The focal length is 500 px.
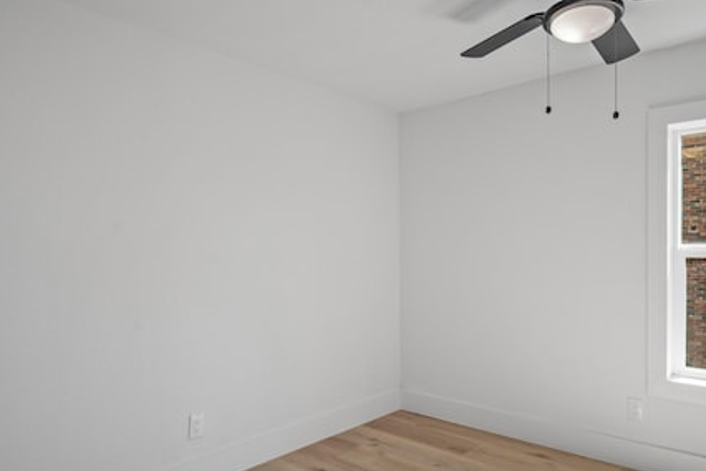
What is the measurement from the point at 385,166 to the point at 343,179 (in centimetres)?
51

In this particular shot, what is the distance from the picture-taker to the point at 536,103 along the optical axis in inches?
133

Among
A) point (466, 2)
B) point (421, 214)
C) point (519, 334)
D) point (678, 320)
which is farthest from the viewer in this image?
point (421, 214)

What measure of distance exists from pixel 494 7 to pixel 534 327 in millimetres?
2034

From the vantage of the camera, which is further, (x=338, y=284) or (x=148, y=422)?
(x=338, y=284)

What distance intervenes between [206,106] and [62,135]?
0.78 meters

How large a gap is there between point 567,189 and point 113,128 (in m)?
2.66

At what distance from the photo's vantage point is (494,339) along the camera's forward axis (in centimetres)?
355

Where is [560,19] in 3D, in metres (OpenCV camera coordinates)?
(0.78, -0.80, 1.85)

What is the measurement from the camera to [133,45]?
270cm

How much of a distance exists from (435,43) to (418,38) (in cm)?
12

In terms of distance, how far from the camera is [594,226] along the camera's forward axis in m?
3.07

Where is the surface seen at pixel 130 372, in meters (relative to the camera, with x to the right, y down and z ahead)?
(-1.12, 0.70, 2.59)

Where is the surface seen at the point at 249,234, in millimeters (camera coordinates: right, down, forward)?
(-628, 1, 3146)

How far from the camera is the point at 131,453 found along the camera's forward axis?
258 centimetres

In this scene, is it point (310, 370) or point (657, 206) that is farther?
point (310, 370)

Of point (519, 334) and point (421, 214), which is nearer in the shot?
point (519, 334)

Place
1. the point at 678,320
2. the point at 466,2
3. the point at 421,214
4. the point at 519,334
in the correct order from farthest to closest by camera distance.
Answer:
the point at 421,214 > the point at 519,334 > the point at 678,320 > the point at 466,2

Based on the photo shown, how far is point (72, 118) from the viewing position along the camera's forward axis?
8.12 feet

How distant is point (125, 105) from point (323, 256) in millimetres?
1558

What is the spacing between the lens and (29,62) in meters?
2.36

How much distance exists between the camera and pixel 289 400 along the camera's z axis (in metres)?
3.30

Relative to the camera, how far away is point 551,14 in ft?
6.08
